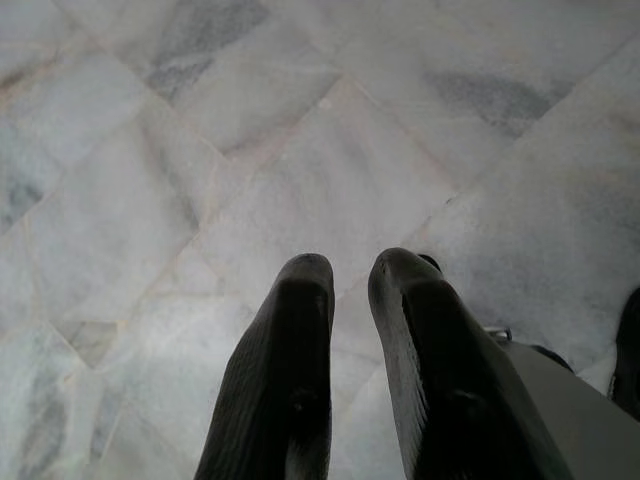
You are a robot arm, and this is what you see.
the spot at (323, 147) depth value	69.9 cm
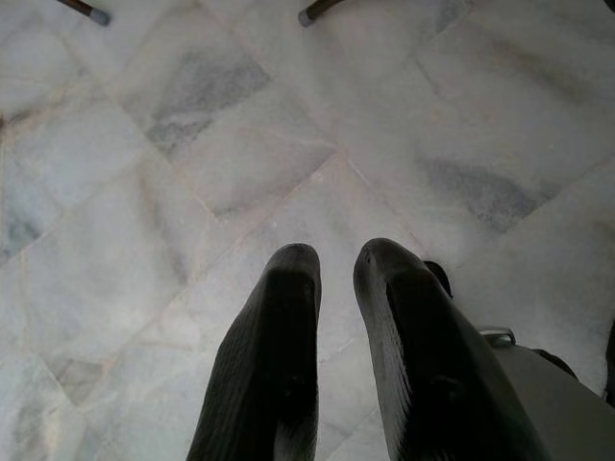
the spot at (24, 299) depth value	80.7 cm
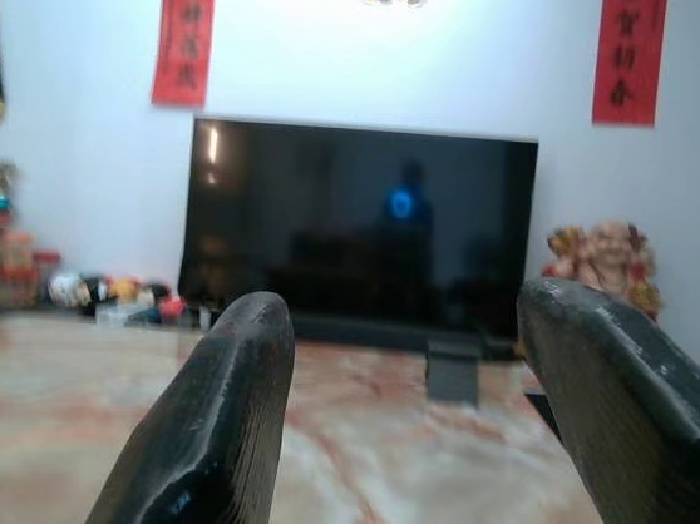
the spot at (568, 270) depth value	136.5 cm
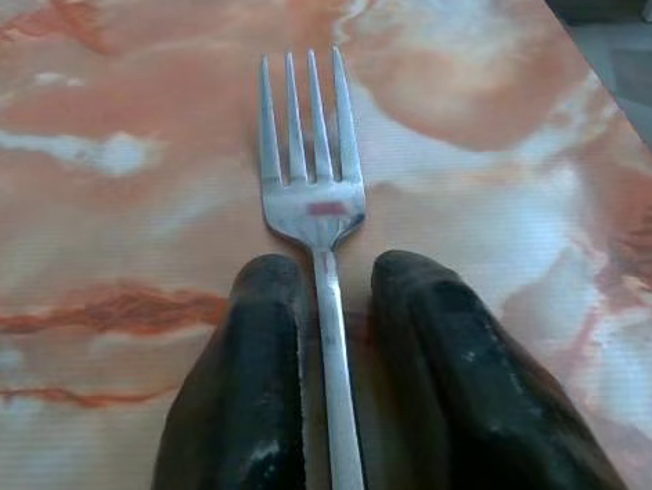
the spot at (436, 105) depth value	15.2 cm
